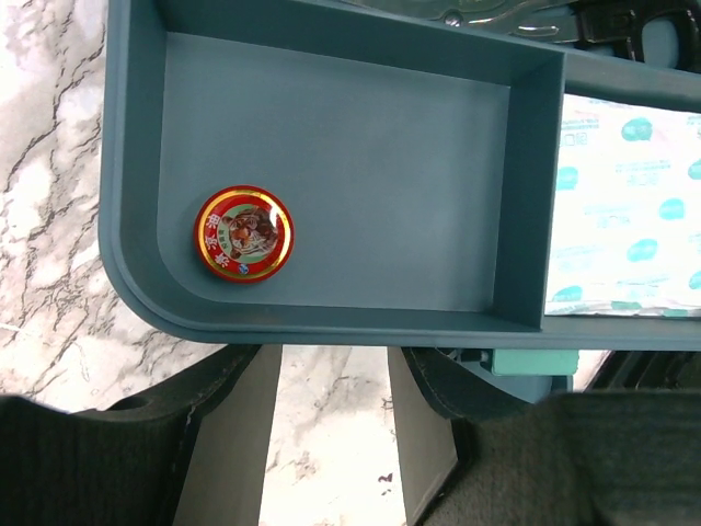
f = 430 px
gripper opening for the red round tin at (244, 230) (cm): 2.8
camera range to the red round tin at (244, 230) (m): 0.124
